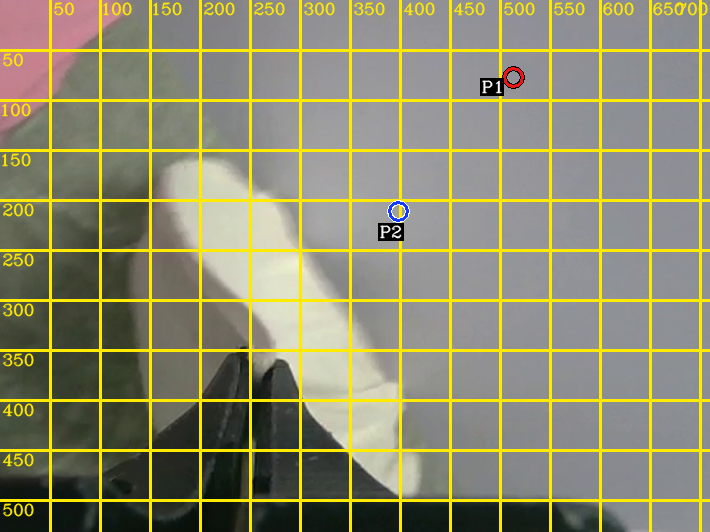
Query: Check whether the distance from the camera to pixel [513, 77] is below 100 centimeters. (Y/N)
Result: Y
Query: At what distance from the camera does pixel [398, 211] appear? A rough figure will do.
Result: Pixel [398, 211] has a depth from the camera of 56 centimeters.
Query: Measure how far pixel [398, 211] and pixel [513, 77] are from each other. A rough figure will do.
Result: The straight-line distance between pixel [398, 211] and pixel [513, 77] is 15 centimeters.
